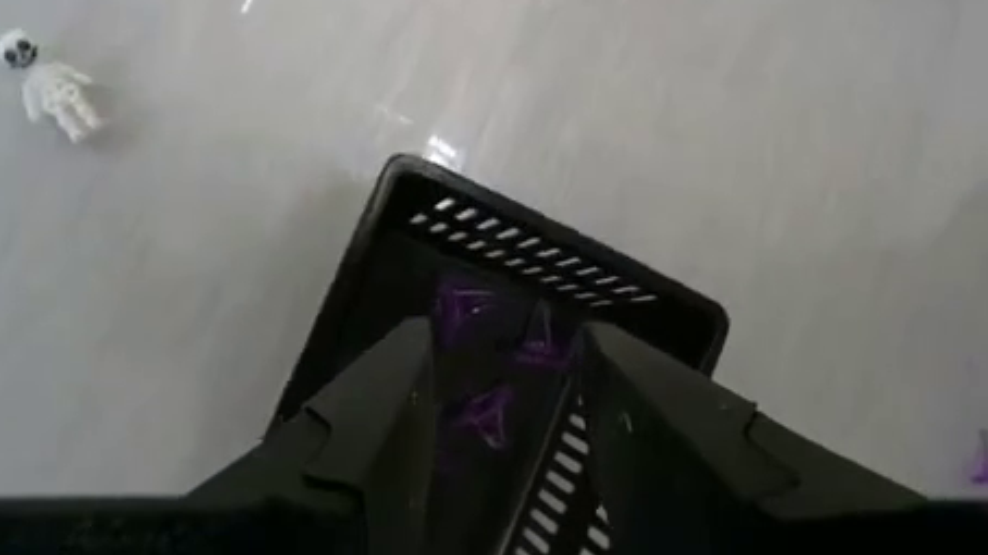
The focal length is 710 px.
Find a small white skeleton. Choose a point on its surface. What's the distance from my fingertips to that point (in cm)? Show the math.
Where the fingertips would meet: at (512, 351), depth: about 11.0 cm
Small white skeleton: at (55, 99), depth: about 19.9 cm
Ahead = object depth - fingertip depth = 19.9 - 11.0 = 8.9 cm
Right of the fingertips: about -12.1 cm
Down from the fingertips: about -5.6 cm
Total distance = sqrt(ahead^2 + right^2 + down^2) = sqrt(8.9^2 + (-12.1)^2 + (-5.6)^2) = 16.0 cm
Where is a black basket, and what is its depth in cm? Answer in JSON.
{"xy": [462, 257], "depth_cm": 23.5}
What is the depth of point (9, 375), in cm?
20.5
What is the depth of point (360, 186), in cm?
23.2
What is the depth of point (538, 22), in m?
0.25
